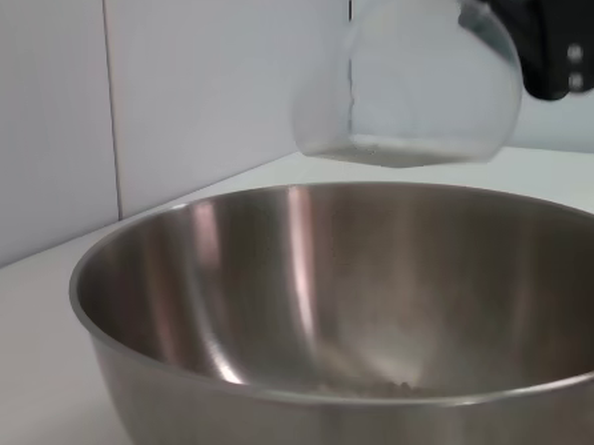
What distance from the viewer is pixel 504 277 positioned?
1.247 feet

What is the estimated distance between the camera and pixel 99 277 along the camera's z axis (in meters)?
0.319

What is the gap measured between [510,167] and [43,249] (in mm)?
458

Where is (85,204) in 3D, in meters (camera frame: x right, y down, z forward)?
(-0.167, -0.014, 0.632)

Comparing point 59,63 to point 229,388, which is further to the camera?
point 59,63

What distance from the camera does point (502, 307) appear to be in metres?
0.379

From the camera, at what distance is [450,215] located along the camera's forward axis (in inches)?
15.81

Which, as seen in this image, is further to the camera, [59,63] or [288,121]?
[288,121]

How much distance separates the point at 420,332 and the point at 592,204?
1.107ft

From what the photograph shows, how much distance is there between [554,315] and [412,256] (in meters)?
0.077

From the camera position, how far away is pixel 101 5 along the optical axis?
61.0cm

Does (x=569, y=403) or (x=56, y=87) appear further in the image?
(x=56, y=87)

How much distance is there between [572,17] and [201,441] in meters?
0.214

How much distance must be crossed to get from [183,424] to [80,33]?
1.420ft

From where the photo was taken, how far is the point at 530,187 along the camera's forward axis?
741 mm

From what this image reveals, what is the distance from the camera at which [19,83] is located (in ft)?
1.826

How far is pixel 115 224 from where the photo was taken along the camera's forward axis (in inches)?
25.90

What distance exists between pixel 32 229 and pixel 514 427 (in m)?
0.452

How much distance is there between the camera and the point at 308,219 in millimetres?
414

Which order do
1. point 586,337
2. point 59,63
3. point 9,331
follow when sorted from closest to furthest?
point 586,337 → point 9,331 → point 59,63

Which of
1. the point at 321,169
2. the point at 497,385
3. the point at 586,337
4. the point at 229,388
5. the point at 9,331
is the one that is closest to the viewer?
the point at 229,388

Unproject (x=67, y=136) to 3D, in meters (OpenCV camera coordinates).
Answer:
(-0.173, -0.065, 0.602)

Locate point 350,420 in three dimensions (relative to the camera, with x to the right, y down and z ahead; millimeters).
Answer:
(14, 50, 211)
